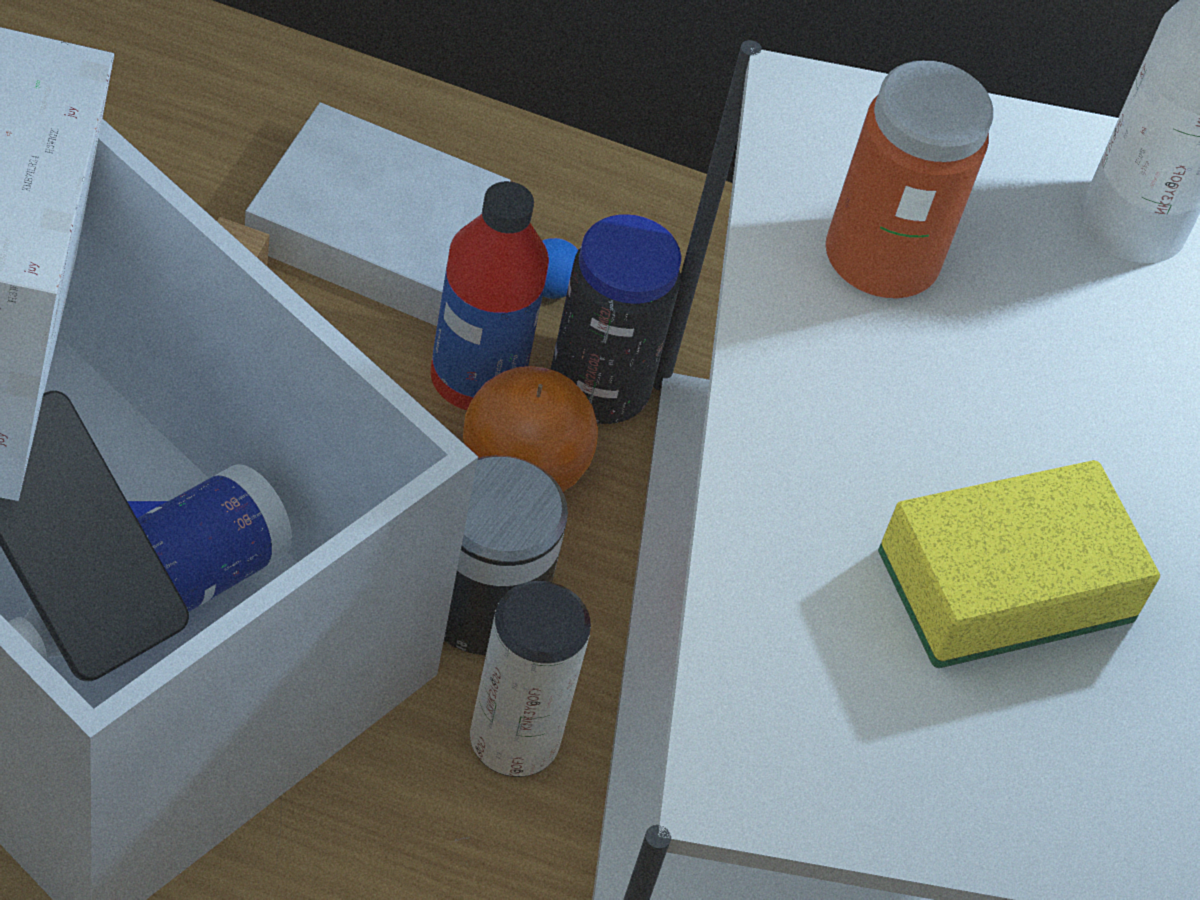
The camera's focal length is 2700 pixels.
The distance of point (498, 796) from the bottle at (489, 295) is about 0.30 m.
The distance of point (98, 680) from the phone at (85, 551) is about 0.12 m.
The distance of point (430, 536) from point (79, 497) is about 0.20 m.
The distance of the jar at (618, 313) from point (858, 667) is about 0.42 m.
The distance of the box at (368, 210) from point (1125, 74) is about 0.54 m.
In camera coordinates, the phone at (85, 551) has a depth of 1.47 m.
Comparing point (430, 536) and the box at (368, 210), the smaller distance from the camera belongs to point (430, 536).
As far as I can tell, the bottle at (489, 295) is 1.62 m from the camera.
